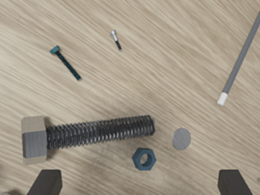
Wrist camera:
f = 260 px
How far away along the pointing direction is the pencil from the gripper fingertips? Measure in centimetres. Roughly 21.8 cm.
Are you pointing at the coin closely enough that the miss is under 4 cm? No.
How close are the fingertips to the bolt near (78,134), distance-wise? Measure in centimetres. Roughly 11.9 cm.
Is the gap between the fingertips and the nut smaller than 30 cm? Yes.
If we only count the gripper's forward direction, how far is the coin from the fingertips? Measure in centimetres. Roughly 16.0 cm.
